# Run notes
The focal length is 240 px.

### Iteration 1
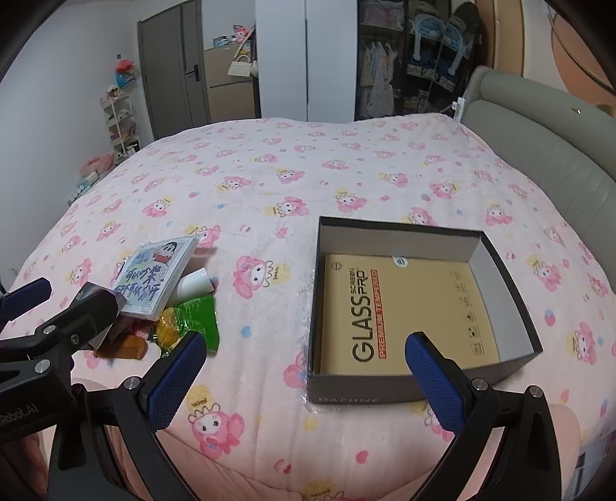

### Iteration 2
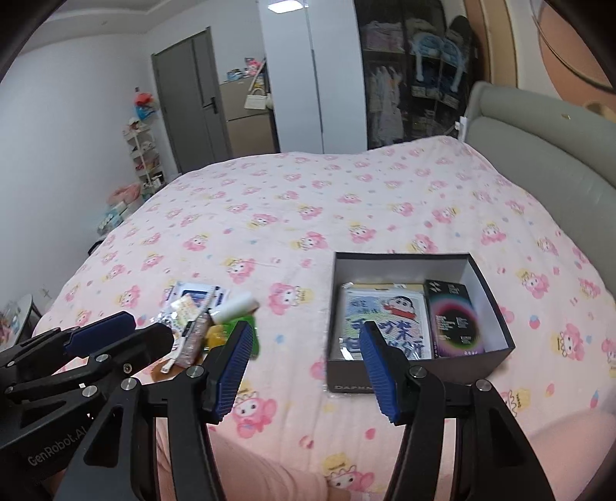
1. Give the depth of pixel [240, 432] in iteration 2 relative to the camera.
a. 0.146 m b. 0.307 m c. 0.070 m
b
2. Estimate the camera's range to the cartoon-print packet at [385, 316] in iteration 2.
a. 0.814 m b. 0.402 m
b
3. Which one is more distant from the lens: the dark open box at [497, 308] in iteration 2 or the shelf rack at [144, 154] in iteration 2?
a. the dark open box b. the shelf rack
b
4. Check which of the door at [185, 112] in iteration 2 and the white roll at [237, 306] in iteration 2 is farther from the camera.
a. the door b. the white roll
a
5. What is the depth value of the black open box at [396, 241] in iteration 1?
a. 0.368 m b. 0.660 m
a
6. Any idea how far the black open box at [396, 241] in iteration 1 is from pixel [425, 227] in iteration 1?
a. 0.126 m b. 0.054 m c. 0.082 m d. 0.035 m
b
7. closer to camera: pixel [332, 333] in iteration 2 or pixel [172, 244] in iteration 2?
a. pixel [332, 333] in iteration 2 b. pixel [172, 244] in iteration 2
a
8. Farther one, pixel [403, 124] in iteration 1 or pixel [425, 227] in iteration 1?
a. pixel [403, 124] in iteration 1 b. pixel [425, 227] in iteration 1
a
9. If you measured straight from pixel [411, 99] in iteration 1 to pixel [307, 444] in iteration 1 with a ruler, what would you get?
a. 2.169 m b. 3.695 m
a
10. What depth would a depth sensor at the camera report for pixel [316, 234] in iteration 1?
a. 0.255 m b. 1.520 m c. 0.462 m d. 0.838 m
c
